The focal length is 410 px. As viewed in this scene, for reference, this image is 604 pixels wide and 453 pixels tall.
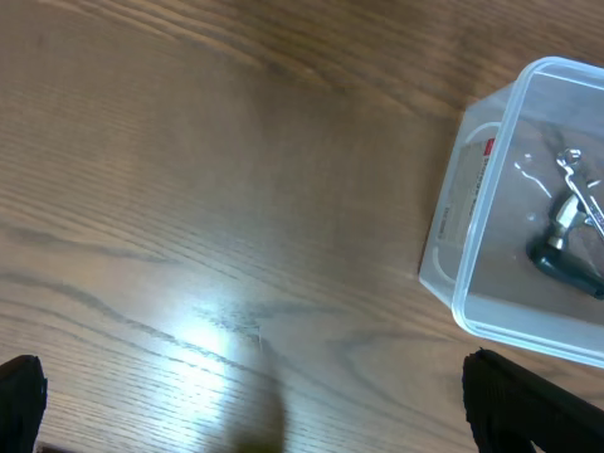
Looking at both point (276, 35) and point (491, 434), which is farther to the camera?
point (276, 35)

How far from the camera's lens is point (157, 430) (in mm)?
363

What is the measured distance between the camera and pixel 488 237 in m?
0.38

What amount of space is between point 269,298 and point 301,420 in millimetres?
119

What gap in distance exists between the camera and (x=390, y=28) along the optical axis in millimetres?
351

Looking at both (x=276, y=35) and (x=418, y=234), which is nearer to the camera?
(x=276, y=35)

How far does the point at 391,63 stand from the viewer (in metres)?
0.35

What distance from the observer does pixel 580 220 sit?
0.38 m

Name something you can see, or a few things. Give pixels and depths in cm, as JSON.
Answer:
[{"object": "wrench", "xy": [598, 214], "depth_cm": 38.1}, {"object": "container", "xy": [466, 239], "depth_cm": 27.2}]

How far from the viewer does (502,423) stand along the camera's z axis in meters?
0.09

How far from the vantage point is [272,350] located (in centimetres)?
36.7

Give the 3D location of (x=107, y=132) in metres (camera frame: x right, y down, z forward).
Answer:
(-0.166, -0.080, 0.335)

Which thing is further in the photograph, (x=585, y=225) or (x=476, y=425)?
(x=585, y=225)

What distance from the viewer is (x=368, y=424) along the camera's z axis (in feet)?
1.25

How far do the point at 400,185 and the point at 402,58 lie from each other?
10.8cm

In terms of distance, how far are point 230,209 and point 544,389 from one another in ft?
0.98

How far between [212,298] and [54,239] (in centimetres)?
14.7

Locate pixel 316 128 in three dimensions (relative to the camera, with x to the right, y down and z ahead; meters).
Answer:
(0.012, -0.084, 0.353)
